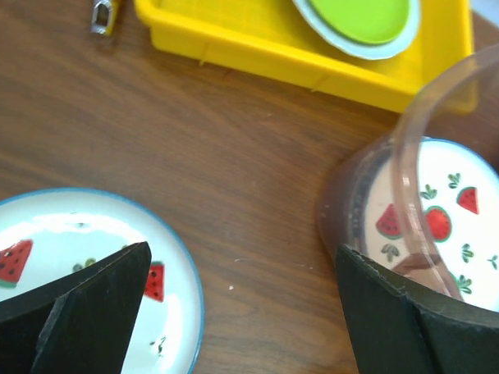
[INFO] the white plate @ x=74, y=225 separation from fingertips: 177 mm.
